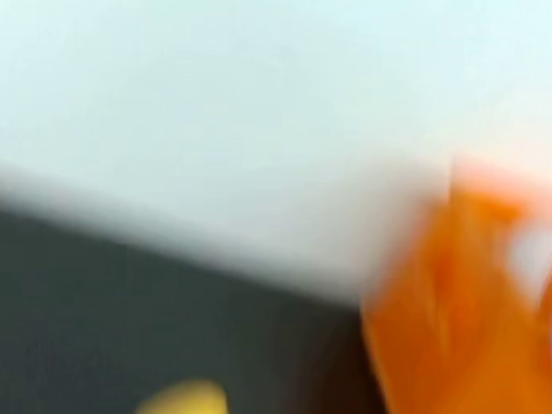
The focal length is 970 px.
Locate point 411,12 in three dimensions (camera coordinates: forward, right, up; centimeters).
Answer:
(59.1, 8.3, 11.9)

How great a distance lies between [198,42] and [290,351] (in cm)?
19.9

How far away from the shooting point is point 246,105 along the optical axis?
624mm

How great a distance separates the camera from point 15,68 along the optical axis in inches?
23.53

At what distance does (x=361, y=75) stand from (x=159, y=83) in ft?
0.420

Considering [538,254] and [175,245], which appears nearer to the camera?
[538,254]

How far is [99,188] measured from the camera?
2.134ft

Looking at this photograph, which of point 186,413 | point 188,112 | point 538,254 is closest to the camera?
point 186,413

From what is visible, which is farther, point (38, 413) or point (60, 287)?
point (60, 287)

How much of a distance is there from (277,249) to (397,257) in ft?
0.290

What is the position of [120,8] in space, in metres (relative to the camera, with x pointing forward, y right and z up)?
(0.579, -0.093, 0.119)

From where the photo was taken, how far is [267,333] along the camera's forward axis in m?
0.610

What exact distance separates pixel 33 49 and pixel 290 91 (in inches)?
6.34

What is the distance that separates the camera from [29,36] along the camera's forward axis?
58.6 centimetres

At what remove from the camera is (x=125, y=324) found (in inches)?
22.02

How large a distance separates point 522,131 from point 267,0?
0.642 ft

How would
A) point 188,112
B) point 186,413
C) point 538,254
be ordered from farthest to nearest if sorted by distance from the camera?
1. point 188,112
2. point 538,254
3. point 186,413

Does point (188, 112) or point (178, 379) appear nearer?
point (178, 379)

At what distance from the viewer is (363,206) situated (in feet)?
2.230

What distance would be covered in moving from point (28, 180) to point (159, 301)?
123mm

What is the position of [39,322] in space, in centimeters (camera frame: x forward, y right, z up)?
(53.2, -12.7, -6.2)

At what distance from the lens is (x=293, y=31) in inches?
23.43

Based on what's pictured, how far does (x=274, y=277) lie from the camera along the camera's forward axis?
66.6cm
